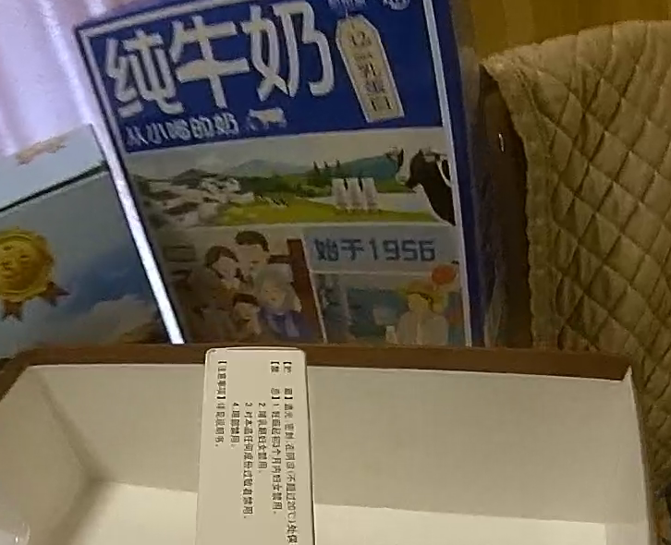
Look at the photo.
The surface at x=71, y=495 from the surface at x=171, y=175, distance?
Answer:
Approx. 22.1 centimeters
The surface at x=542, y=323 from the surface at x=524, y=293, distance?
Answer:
Approx. 3.2 centimeters
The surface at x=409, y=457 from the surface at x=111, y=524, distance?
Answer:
Approx. 20.0 centimeters
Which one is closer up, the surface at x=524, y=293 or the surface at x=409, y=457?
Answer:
The surface at x=409, y=457
